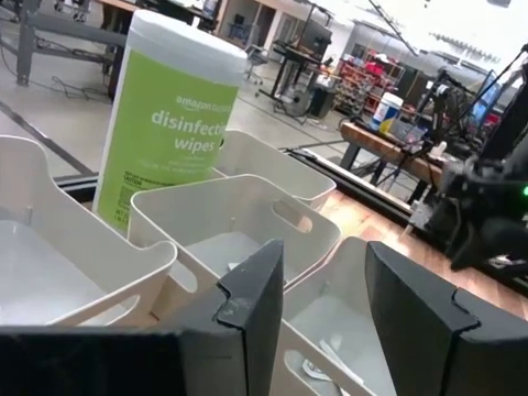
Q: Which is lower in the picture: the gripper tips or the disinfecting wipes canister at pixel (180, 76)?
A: the gripper tips
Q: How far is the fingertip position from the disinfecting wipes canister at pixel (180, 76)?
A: 24.4 centimeters
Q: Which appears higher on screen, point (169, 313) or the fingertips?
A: the fingertips
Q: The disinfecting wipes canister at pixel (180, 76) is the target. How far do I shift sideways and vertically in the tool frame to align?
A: left 10.5 centimeters, then up 5.2 centimeters
